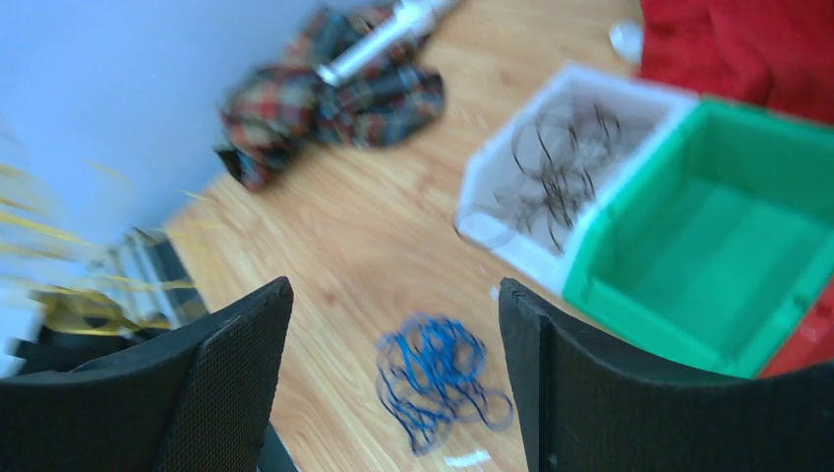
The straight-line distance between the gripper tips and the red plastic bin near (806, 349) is 22.4 cm.
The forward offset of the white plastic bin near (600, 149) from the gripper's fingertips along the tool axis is 25.3 cm.
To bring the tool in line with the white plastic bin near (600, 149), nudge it right.
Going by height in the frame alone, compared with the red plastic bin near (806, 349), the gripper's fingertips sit higher.
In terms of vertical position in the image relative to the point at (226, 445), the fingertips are further up.
